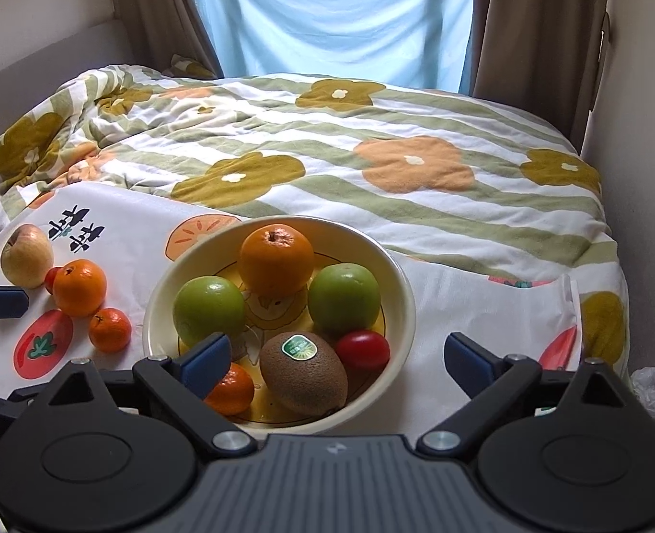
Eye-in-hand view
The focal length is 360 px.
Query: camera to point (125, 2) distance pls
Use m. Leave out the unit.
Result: 1.23
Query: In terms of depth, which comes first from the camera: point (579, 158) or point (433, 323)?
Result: point (433, 323)
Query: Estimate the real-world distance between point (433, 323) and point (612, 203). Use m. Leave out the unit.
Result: 0.98
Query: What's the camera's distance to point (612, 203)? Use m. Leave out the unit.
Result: 0.82
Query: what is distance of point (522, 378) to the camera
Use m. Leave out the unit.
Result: 0.08
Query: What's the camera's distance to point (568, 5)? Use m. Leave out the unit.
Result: 0.77
